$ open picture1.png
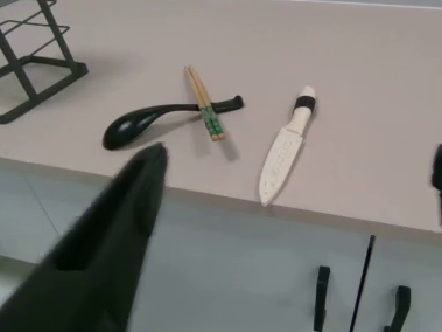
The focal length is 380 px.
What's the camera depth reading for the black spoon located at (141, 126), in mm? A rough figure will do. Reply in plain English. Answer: Looking through the camera, the black spoon located at (141, 126) is about 411 mm away.
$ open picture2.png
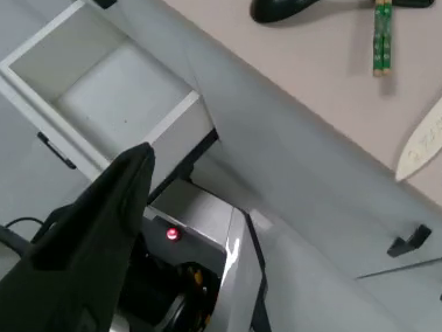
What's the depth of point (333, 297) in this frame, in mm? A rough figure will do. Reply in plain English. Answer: The z-distance from the camera to point (333, 297) is 951 mm.
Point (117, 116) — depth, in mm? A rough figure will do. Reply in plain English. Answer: Measured from the camera, point (117, 116) is 808 mm away.
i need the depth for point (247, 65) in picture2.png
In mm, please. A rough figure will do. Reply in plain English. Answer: The z-distance from the camera to point (247, 65) in picture2.png is 329 mm.
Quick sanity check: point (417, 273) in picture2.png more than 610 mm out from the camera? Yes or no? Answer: No
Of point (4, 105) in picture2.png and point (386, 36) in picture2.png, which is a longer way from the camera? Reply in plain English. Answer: Comparing point (4, 105) in picture2.png with point (386, 36) in picture2.png, the object at greater depth is point (4, 105) in picture2.png.
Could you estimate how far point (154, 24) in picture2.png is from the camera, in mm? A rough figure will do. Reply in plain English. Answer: Point (154, 24) in picture2.png sits 460 mm from the camera.
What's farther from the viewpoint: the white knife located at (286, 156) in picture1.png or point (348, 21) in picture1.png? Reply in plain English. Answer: Of the two, the white knife located at (286, 156) in picture1.png and point (348, 21) in picture1.png, the farther is point (348, 21) in picture1.png.
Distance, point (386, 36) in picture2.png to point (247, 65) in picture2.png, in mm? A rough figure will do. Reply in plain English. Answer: From point (386, 36) in picture2.png to point (247, 65) in picture2.png it is 116 mm.
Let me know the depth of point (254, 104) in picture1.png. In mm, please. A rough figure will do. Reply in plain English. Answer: The distance between the lens and point (254, 104) in picture1.png is 458 mm.
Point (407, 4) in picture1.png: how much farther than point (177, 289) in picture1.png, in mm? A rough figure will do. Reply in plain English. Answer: The distance from the camera to point (407, 4) in picture1.png exceeds that to point (177, 289) in picture1.png by 225 mm.
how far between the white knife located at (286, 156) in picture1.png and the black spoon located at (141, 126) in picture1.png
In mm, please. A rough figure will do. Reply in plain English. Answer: The distance from the white knife located at (286, 156) in picture1.png to the black spoon located at (141, 126) in picture1.png is 154 mm.
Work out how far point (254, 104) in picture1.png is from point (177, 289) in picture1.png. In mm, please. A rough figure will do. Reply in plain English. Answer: Point (254, 104) in picture1.png and point (177, 289) in picture1.png sit about 251 mm from each other.
